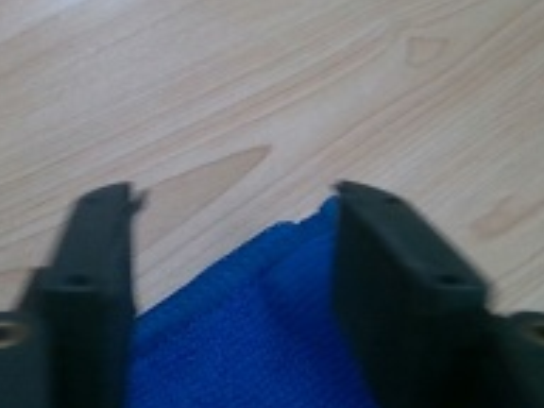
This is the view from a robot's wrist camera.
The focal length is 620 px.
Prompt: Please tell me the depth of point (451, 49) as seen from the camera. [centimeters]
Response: 22.1 cm

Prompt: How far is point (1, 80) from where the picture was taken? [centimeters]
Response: 16.5 cm

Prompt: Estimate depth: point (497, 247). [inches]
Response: 7.3 in

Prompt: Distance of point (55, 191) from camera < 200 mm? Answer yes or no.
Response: Yes

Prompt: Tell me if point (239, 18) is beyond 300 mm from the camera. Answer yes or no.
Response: No

